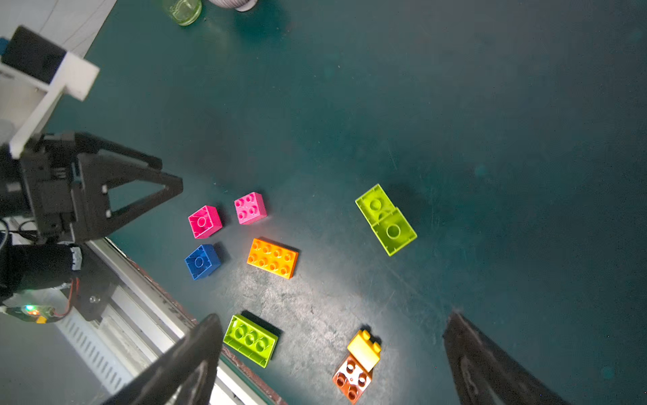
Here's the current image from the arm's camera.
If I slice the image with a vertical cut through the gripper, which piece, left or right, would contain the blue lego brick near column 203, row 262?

left

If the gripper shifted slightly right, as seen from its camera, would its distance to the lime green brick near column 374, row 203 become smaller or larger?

smaller

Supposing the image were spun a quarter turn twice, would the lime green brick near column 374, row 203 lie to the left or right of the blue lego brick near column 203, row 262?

left

